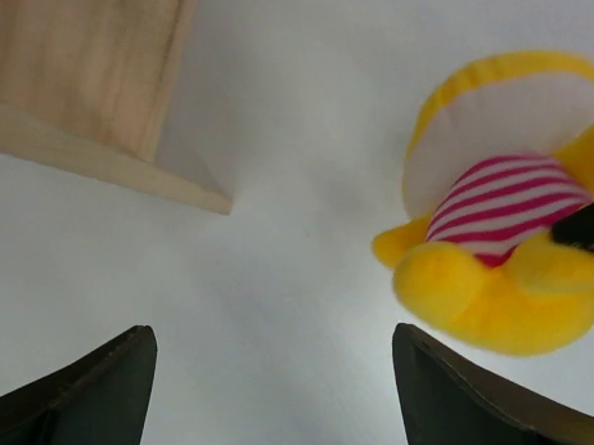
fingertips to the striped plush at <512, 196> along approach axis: 8.0 cm
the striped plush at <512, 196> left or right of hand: Right
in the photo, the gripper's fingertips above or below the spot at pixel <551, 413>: Above
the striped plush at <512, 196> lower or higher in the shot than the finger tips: Higher
